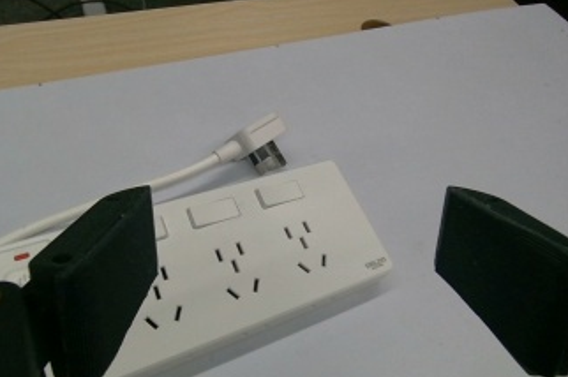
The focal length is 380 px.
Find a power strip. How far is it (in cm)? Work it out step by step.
Location: (270, 245)
Edges: (165, 203), (227, 344)
Size in pixels = √((227 − 165)² + (344 − 203)²) = 154 px
Real size ≈ 8.7 cm
Depth = focal length × real size ÷ size in pixels = 380 × 8.7 ÷ 154 = 21.5 cm
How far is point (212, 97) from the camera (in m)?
0.30
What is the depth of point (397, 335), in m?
0.24
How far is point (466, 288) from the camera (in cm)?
9.3
